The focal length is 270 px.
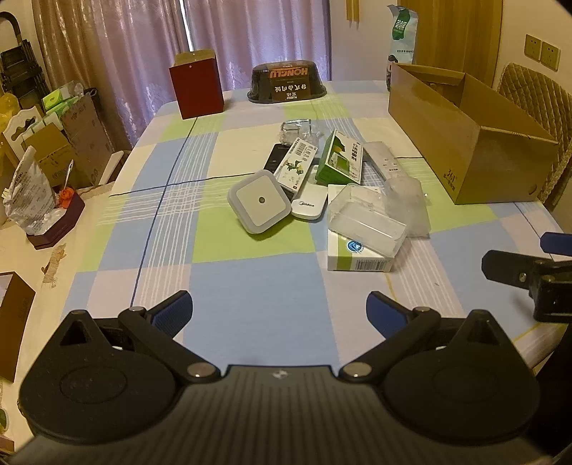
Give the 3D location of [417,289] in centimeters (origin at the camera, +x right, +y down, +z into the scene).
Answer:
(14.6, 6.5, 25.1)

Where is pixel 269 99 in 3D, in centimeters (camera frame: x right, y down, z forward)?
(-2.6, -32.2, 61.0)

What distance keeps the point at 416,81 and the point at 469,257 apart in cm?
31.6

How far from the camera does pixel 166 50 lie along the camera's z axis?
3.915 feet

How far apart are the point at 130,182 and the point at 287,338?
400 millimetres

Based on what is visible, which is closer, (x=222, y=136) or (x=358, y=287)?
(x=358, y=287)

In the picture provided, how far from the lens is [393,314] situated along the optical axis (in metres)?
0.105

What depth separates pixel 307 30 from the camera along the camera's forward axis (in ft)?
3.963

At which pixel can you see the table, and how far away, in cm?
(250, 286), 27.5 cm

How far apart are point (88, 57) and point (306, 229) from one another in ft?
5.976

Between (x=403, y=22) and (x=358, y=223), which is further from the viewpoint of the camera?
(x=403, y=22)

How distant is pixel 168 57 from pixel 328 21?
938 millimetres

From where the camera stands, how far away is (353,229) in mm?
279

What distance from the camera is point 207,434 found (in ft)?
0.128

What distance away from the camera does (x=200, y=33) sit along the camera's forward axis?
1.168 meters

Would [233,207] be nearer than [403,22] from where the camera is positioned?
Yes

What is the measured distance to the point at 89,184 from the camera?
3.132 ft

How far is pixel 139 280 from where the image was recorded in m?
0.288
